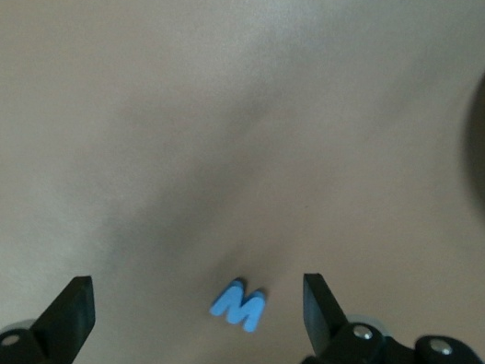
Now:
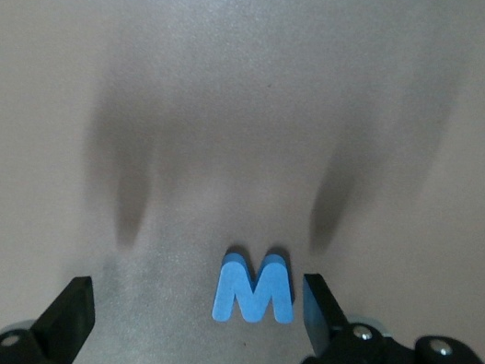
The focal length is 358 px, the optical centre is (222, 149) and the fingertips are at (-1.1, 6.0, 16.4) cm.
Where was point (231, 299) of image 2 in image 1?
[224, 305]
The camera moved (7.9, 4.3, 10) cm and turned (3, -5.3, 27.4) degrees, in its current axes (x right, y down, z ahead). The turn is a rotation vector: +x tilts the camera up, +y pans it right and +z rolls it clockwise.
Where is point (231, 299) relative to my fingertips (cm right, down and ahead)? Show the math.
Same point in image 1: (224, 305)
Lens distortion: small
Corrected for the turn = (224, 305) rotated by (-3, 5.3, -27.4) degrees = (335, 302)
Shift in x = 335 - 231 = 104 px
Pixels from centre = 335 - 222 = 113 px
Depth = (focal length · move right - pixels from centre · move ahead) / shift = (358 · 7.9 - 113 · 10) / 104 = (2828.2 - 1130) / 104 = 1698.2 / 104 = 16.3 cm
Right of the camera = (x - centre x) · depth / focal length = (231 - 222) · 16.3 / 358 = 0.4 cm
Down from the camera = (y - centre y) · depth / focal length = (299 - 149) · 16.3 / 358 = 6.8 cm
From the fingertips = (right, down, depth) - fingertips = (0.4, 6.8, 16.3) - (-1.1, 6.0, 16.4) = (1.5, 0.8, -0.1) cm
Between the fingers? yes
